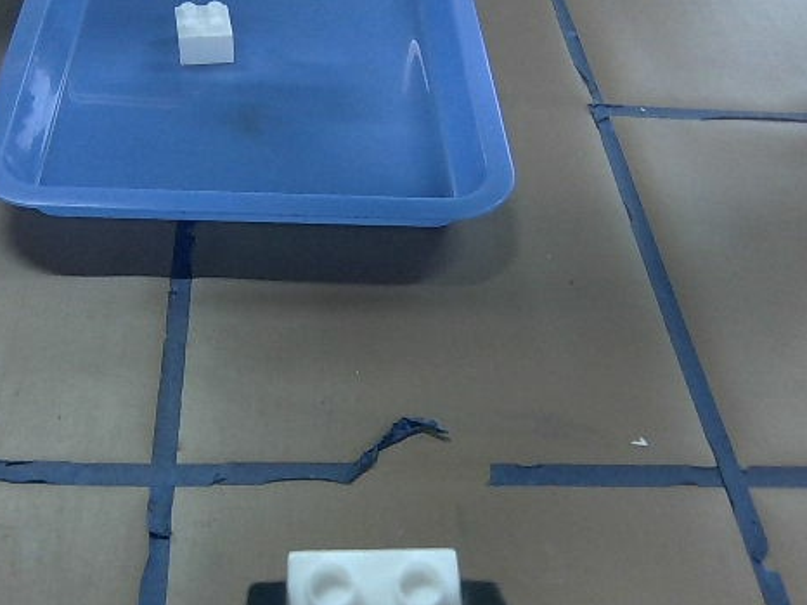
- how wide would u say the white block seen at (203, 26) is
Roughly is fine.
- 3 centimeters.
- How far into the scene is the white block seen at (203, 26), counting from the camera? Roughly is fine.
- 48 centimeters.
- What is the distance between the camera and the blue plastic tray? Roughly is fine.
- 47 centimeters.
